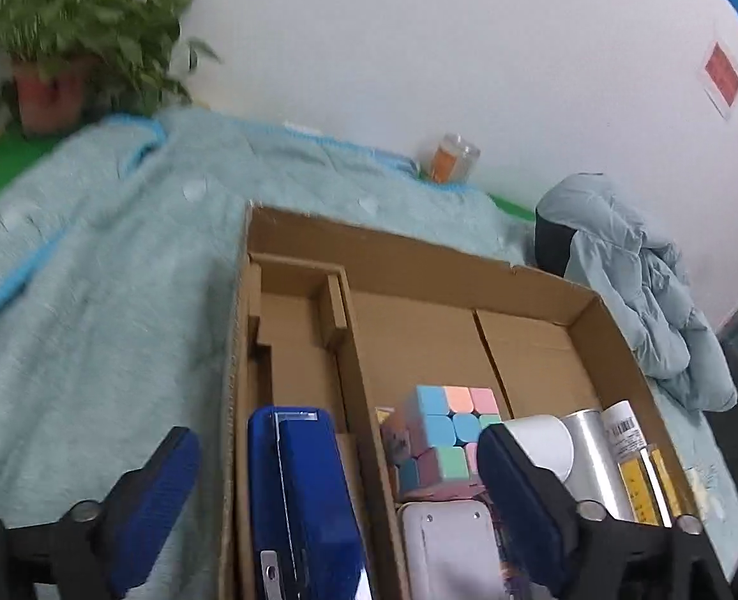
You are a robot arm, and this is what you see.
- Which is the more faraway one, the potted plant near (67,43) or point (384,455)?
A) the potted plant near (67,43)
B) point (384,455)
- A)
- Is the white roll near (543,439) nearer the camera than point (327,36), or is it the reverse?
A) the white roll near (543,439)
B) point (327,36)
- A)
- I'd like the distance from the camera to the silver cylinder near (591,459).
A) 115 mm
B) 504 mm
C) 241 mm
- C)
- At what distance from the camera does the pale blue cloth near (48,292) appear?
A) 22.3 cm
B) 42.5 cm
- A)
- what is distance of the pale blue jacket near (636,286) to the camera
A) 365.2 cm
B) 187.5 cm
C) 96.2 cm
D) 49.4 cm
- D)
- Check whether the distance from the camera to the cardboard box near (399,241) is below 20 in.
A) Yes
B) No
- A)
